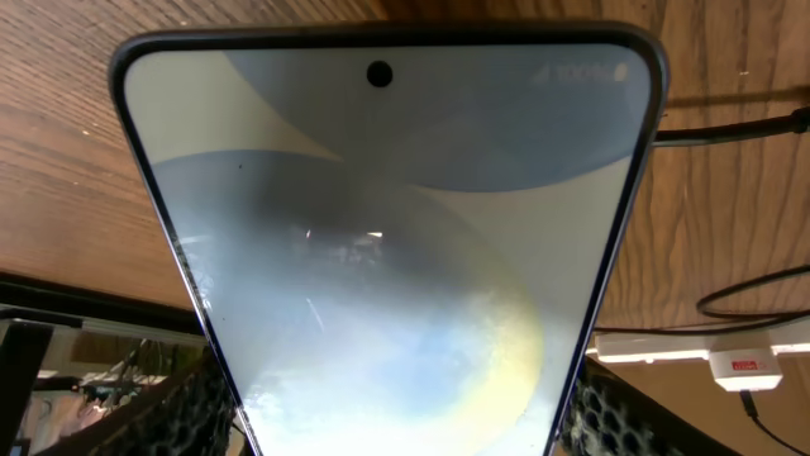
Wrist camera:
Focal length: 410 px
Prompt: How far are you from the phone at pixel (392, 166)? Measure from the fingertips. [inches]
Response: Estimated at 2.2in.

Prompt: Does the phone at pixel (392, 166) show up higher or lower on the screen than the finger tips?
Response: In the photo, the phone at pixel (392, 166) appears higher than the finger tips.

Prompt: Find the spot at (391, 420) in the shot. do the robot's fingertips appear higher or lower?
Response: The robot's fingertips are higher in the shot.

